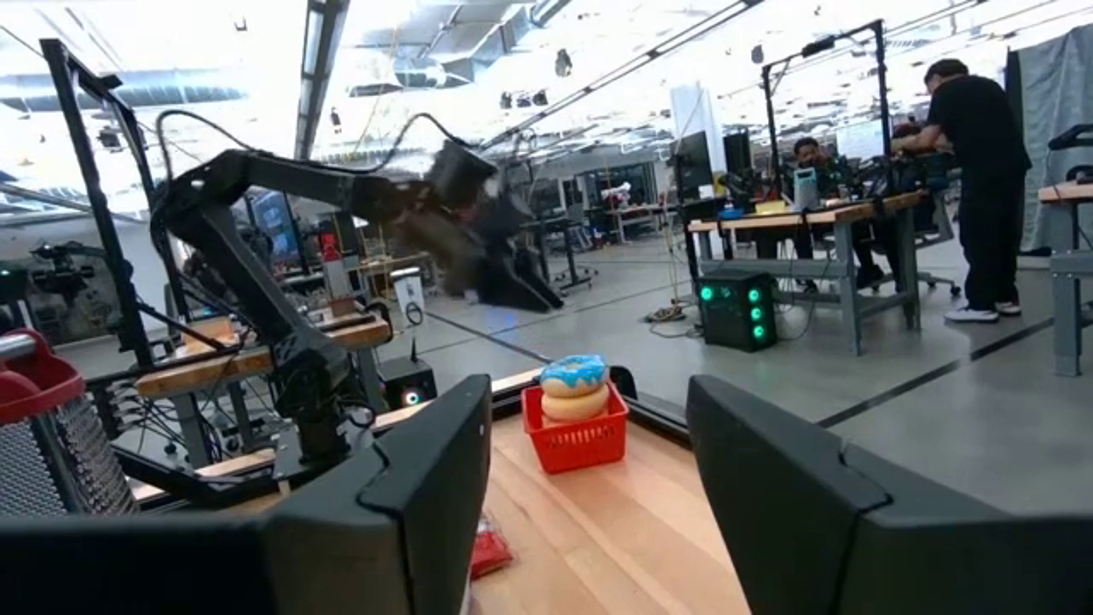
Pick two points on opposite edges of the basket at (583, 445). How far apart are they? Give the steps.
Real size: about 10.5 cm
Opposite edges: (526, 430), (625, 426)
Apparent size = sqrt((625 - 526)^2 + (430 - 426)^2) = 99 px
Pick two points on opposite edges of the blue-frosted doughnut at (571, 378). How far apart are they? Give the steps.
Real size: about 7.6 cm
Opposite edges: (540, 376), (605, 376)
Apparent size = 605 - 540 = 65 px
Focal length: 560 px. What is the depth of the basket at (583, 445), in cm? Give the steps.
Depth = focal length * real size / apparent size = 560 * 10.5 / 99 = 59.4 cm
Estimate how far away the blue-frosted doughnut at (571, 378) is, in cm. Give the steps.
Depth = focal length * real size / apparent size = 560 * 7.6 / 65 = 65.5 cm
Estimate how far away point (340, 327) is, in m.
1.891
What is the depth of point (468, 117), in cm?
522.2
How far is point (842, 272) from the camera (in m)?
2.974
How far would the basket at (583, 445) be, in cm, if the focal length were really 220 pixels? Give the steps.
Depth = focal length * real size / apparent size = 220 * 10.5 / 99 = 23.3 cm
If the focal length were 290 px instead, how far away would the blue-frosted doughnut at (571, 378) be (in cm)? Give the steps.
Depth = focal length * real size / apparent size = 290 * 7.6 / 65 = 33.9 cm
